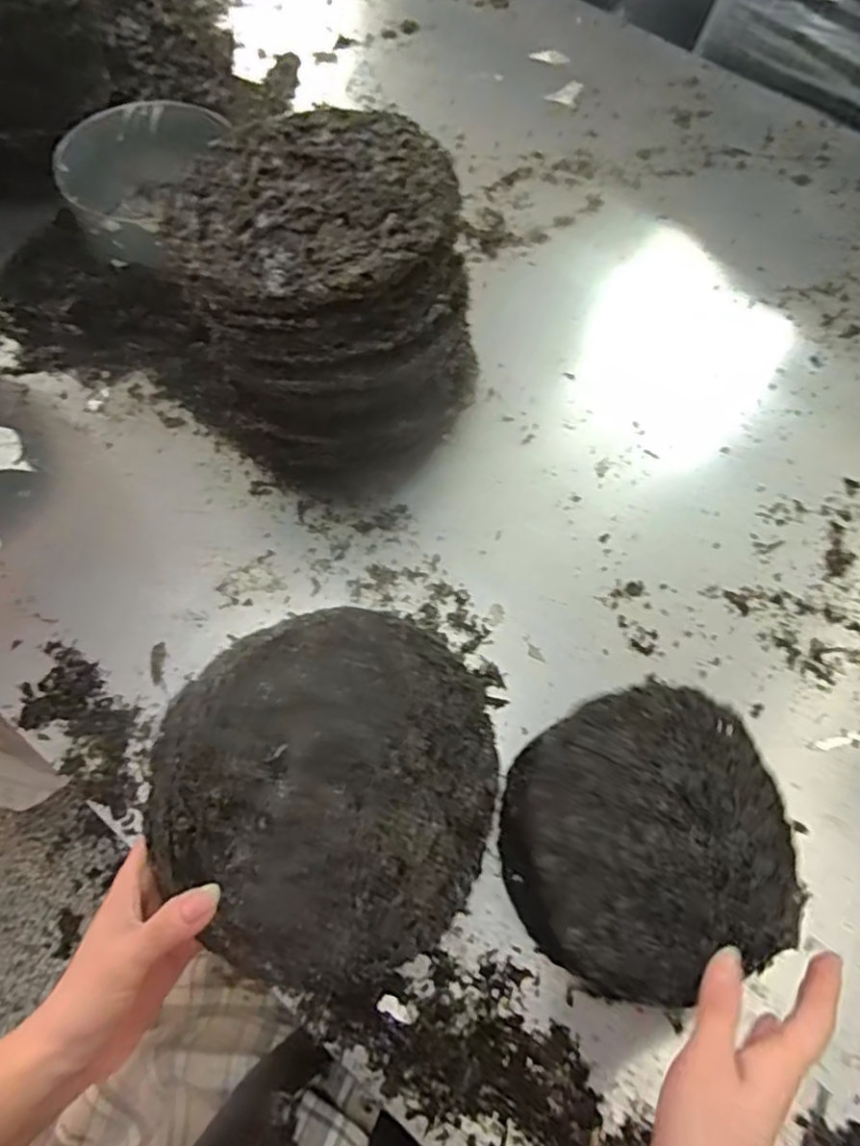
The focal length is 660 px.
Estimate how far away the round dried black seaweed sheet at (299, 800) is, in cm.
37.8
